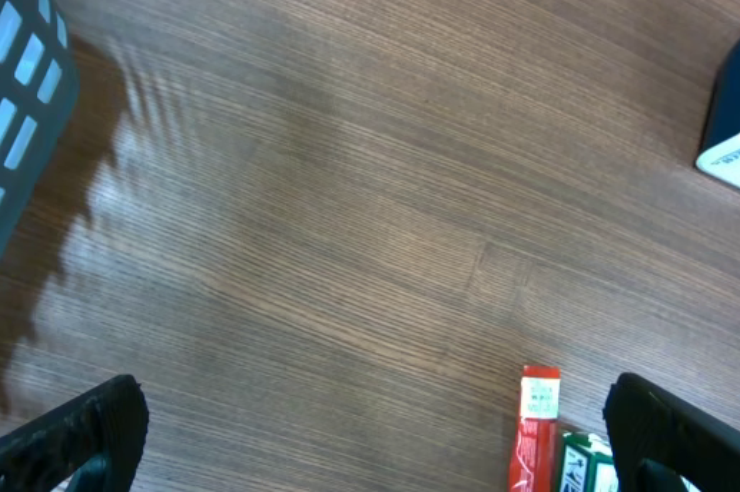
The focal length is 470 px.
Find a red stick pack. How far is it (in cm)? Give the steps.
Position in the image: (538, 406)
Edge pixels: (516, 428), (555, 432)
Span in pixels = sqrt((555 - 516)^2 + (432 - 428)^2) = 39 px
True span ≈ 2.6 cm
Depth = focal length * true span / span in pixels = 470 * 2.6 / 39 = 31.3 cm
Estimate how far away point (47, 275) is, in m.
0.268
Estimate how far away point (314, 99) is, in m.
0.310
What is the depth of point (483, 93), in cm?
33.2
